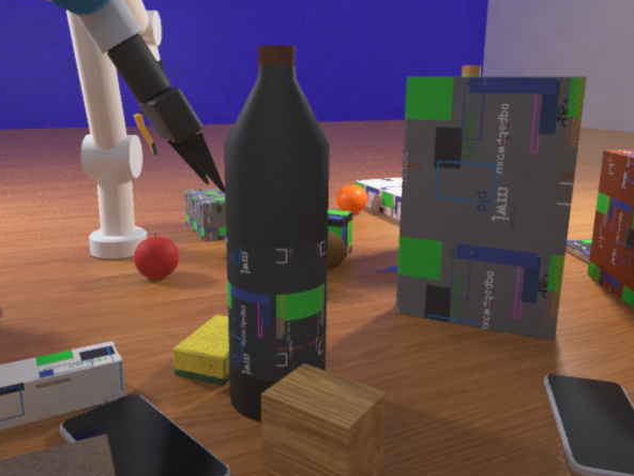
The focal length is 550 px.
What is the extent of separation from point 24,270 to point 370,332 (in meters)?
0.54

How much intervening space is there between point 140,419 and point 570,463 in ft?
1.12

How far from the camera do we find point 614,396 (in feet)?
1.70

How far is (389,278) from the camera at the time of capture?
2.719 feet

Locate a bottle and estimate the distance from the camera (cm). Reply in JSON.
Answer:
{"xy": [275, 233], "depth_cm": 43.2}

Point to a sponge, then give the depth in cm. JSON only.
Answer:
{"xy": [205, 353], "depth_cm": 53.2}

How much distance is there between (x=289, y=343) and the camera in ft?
1.51

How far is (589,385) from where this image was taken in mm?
533

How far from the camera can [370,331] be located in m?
0.65

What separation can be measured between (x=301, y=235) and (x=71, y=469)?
0.22 metres

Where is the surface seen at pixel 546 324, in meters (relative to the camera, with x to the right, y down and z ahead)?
(0.259, 0.096, 0.637)

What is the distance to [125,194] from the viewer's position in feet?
2.91

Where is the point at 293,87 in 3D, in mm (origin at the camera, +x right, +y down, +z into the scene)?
(-18, -119, 431)

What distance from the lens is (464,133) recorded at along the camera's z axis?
2.025ft

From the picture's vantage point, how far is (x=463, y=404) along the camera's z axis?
0.51 m
